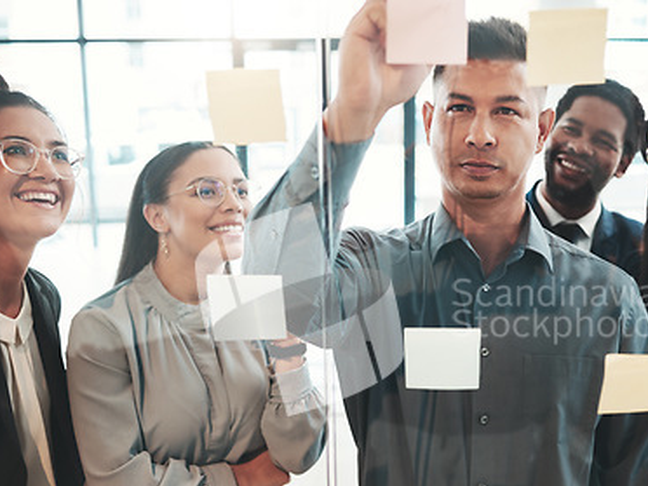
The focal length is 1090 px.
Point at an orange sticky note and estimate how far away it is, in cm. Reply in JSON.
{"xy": [567, 46], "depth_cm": 112.5}
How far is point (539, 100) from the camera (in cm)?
113.2
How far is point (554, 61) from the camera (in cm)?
112.5
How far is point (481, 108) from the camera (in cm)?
113.8
